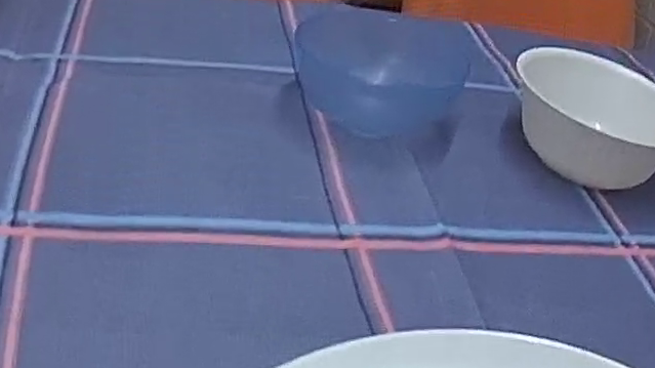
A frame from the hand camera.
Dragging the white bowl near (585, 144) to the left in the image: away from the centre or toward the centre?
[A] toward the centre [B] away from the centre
A
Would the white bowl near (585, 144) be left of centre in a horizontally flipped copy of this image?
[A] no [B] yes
B
